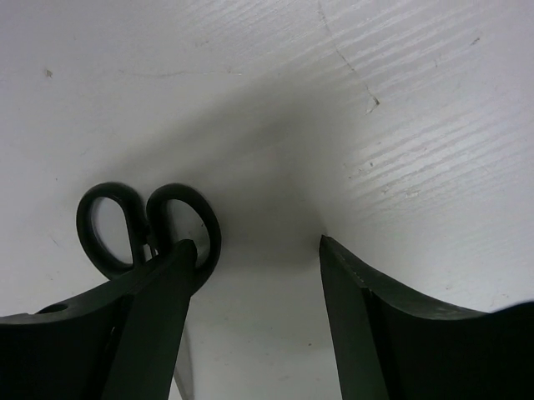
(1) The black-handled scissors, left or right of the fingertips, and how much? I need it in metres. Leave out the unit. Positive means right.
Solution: -0.048
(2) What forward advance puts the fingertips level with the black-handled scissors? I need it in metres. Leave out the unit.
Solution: 0.006
